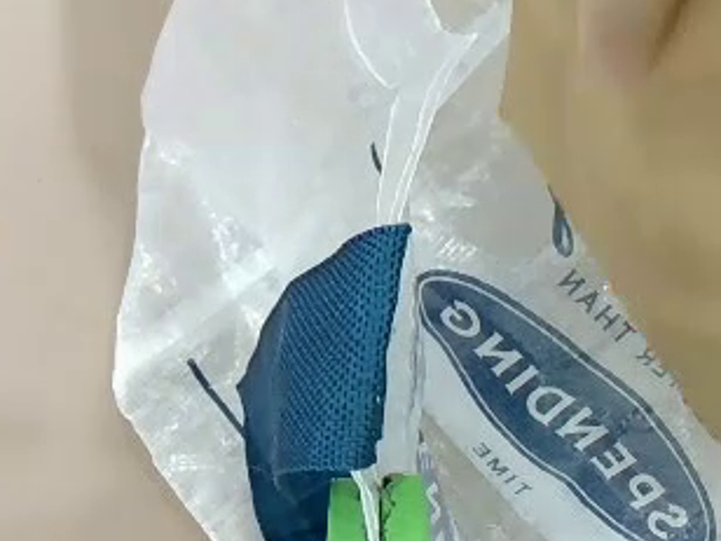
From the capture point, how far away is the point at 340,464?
141mm

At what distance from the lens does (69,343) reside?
335mm

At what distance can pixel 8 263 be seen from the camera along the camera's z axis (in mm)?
336

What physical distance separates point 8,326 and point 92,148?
0.275 ft

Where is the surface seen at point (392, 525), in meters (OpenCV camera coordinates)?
(0.005, 0.041, 0.133)

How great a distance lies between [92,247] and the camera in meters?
0.35

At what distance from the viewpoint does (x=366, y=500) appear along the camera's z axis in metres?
0.14

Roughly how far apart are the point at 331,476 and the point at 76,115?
0.27 m

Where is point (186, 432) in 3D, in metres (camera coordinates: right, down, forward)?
(-0.070, 0.063, 0.328)

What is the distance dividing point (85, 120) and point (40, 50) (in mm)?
41

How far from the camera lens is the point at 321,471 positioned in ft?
0.47

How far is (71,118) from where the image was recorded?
1.165 feet

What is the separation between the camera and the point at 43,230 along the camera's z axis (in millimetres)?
342
